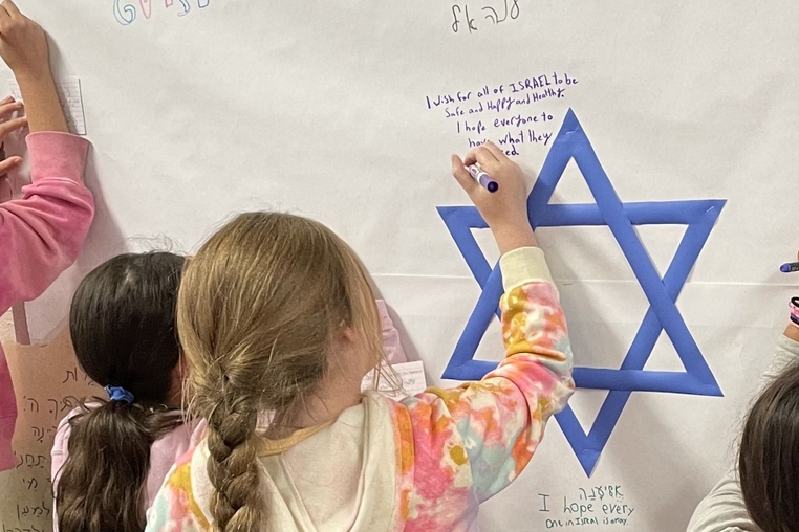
will need to grip the blue tape star of david at pixel (641, 270), how wide is it
Give it in centimeters. Number only. Answer: 39
